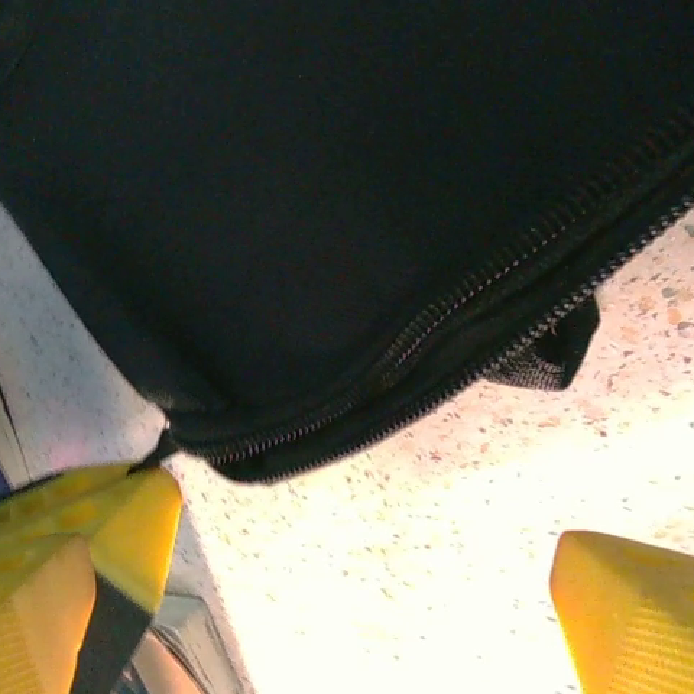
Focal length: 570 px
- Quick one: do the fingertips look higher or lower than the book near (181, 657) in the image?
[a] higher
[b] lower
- [a] higher
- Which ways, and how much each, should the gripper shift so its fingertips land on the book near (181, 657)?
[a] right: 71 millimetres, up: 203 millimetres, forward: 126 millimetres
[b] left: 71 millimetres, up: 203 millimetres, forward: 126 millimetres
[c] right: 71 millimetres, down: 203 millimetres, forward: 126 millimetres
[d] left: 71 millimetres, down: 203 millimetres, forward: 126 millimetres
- [d] left: 71 millimetres, down: 203 millimetres, forward: 126 millimetres
